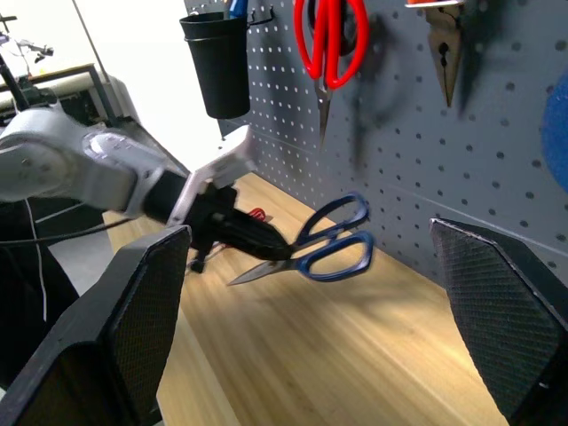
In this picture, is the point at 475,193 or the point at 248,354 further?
the point at 248,354

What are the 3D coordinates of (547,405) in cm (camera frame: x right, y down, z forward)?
(4.9, 3.6, 6.4)

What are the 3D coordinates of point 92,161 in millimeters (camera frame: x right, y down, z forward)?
(-150, -40, 282)

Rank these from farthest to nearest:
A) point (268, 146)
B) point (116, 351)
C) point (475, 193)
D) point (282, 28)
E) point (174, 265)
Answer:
point (268, 146) > point (282, 28) > point (475, 193) > point (174, 265) > point (116, 351)

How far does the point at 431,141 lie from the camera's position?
0.299 metres

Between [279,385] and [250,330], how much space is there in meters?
0.074

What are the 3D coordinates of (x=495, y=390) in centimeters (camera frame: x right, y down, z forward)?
(4.7, 3.9, 7.5)

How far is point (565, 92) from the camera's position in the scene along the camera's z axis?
0.196 m

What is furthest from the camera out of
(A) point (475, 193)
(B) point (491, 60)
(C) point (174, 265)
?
(A) point (475, 193)

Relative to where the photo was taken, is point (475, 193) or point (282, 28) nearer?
point (475, 193)

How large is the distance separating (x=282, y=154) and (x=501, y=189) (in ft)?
1.147

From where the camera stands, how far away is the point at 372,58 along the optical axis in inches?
12.26

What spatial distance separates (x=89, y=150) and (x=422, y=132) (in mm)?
280

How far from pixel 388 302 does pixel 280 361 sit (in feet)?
0.417

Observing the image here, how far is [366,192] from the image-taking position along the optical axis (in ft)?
1.350

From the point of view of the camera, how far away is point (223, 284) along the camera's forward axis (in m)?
0.448

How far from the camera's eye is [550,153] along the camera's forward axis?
0.706 feet

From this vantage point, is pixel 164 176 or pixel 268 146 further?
pixel 268 146

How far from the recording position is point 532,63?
0.210 meters

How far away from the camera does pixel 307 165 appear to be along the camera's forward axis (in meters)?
0.509

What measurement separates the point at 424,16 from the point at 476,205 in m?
0.153

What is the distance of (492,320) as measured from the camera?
7.5 centimetres

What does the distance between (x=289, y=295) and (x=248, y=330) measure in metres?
0.063
